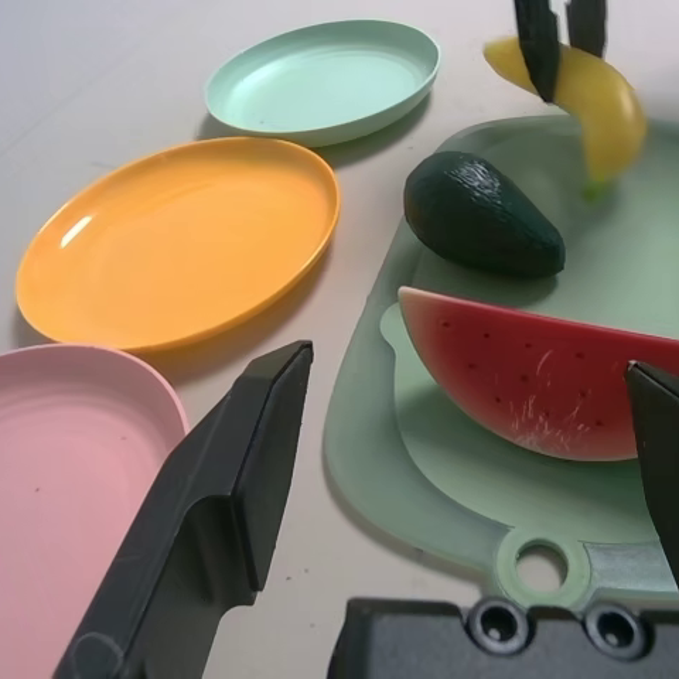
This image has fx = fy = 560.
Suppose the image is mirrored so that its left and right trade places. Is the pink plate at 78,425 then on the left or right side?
right

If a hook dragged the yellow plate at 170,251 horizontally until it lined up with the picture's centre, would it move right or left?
right

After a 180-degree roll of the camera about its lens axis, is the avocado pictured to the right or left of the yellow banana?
right

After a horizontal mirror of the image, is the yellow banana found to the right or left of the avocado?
left

